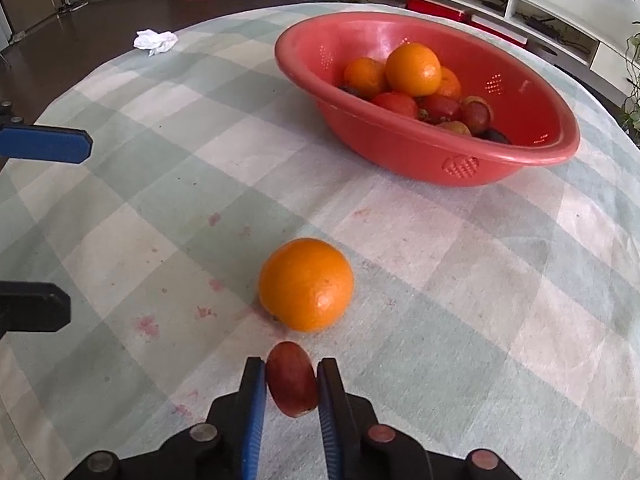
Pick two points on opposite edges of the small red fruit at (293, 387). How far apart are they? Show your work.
Real size ≈ 2.7 cm
Edges: (279, 343), (303, 415)
Apparent size = √((303 − 279)² + (415 − 343)²) = 76 px
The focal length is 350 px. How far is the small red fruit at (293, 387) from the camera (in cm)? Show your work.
Distance from the camera = focal length × real size ÷ apparent size = 350 × 2.7 ÷ 76 = 12.4 cm
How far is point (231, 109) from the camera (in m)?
0.230
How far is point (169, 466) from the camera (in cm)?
6.5
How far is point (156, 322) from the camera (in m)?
0.151
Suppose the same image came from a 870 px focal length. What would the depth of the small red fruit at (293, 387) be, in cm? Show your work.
Distance from the camera = focal length × real size ÷ apparent size = 870 × 2.7 ÷ 76 = 30.9 cm
